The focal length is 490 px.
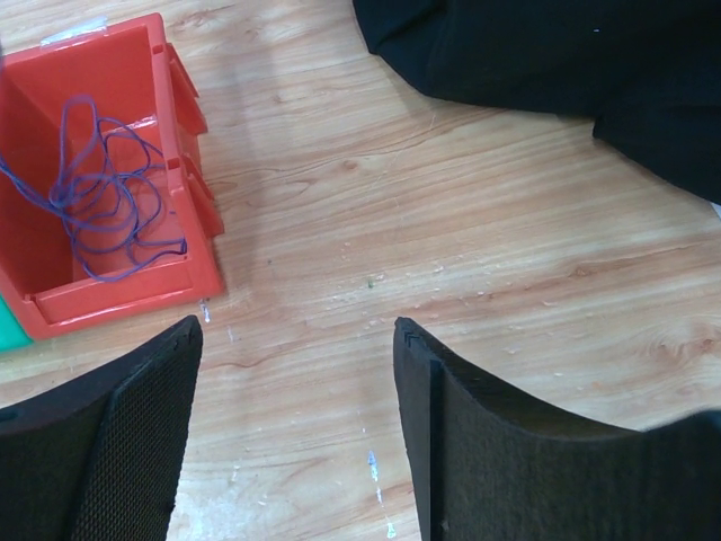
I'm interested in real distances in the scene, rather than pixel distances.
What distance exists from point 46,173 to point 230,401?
0.203 meters

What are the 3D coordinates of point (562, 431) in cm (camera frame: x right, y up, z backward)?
(2.7, -2.2, -6.8)

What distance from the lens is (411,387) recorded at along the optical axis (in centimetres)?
12.4

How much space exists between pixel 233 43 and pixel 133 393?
0.369 meters

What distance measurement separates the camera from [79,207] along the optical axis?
1.095 feet

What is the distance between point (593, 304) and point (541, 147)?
110mm

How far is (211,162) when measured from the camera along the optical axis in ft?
1.130

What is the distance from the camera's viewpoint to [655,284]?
289 millimetres

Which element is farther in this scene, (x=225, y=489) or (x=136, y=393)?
(x=225, y=489)

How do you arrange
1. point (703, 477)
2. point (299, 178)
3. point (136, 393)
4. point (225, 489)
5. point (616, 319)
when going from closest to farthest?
1. point (703, 477)
2. point (136, 393)
3. point (225, 489)
4. point (616, 319)
5. point (299, 178)

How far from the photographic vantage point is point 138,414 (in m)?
0.093

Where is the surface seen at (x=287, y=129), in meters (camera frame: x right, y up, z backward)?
(-0.054, 0.103, -0.350)

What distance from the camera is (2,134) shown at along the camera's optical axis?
275 millimetres

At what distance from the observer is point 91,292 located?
0.869 feet

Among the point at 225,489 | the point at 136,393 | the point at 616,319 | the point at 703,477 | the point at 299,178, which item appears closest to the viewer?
the point at 703,477

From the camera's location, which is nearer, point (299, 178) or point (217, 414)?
point (217, 414)

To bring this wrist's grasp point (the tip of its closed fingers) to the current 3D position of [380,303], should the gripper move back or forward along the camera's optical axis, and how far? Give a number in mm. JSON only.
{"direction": "forward", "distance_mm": 148}

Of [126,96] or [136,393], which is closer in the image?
[136,393]

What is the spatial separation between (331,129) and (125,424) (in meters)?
0.292

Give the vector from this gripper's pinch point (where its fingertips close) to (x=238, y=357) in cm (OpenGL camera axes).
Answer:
(-5.5, -3.4, -14.1)

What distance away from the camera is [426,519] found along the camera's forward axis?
10.9 cm

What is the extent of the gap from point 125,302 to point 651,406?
29.2 cm

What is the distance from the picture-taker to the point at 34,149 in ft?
1.001

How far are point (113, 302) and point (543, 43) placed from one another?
0.269 meters

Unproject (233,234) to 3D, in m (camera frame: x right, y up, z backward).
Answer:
(-0.086, 0.024, -0.320)

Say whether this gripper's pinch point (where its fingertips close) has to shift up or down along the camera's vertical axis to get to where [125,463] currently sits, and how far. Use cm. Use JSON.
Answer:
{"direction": "down", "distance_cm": 1.8}

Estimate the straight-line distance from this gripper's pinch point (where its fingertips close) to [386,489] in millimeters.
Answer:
149
